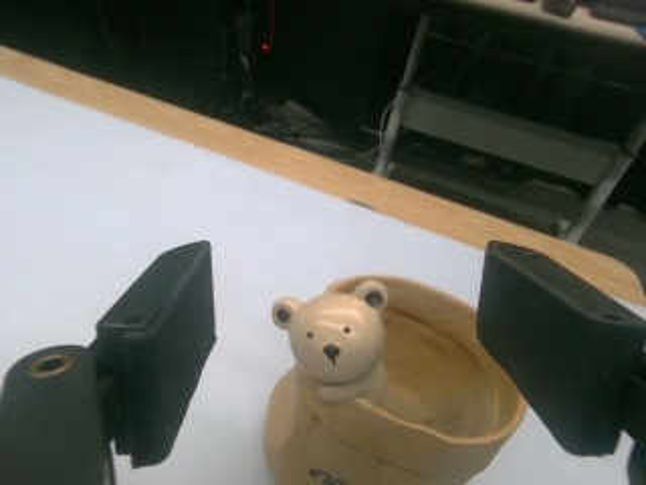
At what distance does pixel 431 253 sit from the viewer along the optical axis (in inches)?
12.93

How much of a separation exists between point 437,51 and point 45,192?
175.4 centimetres

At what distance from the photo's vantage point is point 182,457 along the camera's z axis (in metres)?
0.179

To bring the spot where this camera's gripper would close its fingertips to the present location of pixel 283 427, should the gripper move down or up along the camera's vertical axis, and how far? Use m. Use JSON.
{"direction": "down", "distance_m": 0.060}

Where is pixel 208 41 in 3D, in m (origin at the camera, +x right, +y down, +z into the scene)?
(-0.391, -0.688, 1.475)

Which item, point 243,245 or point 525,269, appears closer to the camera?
point 525,269

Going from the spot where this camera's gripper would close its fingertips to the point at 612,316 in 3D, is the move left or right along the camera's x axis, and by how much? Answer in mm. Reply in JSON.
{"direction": "right", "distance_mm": 43}

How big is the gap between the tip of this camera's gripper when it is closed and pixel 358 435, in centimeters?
5.7

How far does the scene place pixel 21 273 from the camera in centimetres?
23.8

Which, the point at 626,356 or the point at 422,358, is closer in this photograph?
the point at 626,356

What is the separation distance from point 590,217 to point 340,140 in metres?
1.007

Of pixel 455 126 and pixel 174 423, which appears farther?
pixel 455 126

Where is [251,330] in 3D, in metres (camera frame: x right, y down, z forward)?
(-0.040, 0.048, 0.239)

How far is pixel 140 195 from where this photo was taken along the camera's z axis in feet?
1.041

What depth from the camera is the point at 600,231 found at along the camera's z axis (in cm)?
178.4

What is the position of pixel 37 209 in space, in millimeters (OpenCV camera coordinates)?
(-192, -23, 283)

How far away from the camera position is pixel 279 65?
2.058 metres

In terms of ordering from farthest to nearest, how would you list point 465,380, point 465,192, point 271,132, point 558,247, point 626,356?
1. point 271,132
2. point 465,192
3. point 558,247
4. point 465,380
5. point 626,356

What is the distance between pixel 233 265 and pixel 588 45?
3.183 ft

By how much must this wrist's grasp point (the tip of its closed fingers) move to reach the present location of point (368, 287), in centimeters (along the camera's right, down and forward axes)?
(1.0, 0.4, 0.8)

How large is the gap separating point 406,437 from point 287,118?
7.031 feet

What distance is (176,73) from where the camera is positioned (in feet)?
4.864

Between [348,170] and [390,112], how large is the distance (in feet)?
4.651

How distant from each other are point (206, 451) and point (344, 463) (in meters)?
0.071

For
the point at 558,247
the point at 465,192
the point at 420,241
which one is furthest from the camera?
the point at 465,192

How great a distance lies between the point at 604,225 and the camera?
1834mm

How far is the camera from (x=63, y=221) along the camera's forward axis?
0.278m
